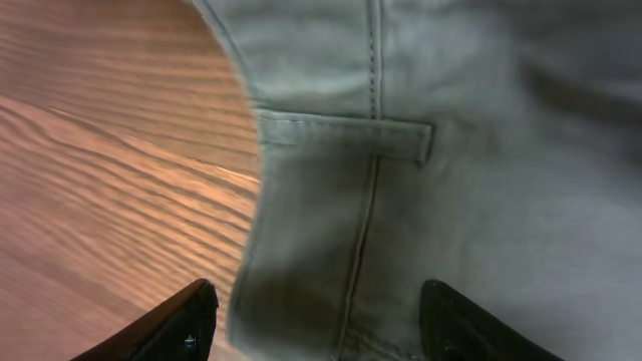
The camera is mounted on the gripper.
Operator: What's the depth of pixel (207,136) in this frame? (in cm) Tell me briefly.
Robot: The depth is 14.6 centimeters.
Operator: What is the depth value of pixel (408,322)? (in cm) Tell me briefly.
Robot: Approximately 12.1 centimeters.
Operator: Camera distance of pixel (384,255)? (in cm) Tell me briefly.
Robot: 12.5 centimeters or so.
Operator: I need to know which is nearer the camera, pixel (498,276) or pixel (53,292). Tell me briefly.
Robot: Going with pixel (498,276).
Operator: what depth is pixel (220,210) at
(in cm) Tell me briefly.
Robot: Looks like 14.2 centimeters.
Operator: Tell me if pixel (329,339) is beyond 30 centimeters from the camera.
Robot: No.
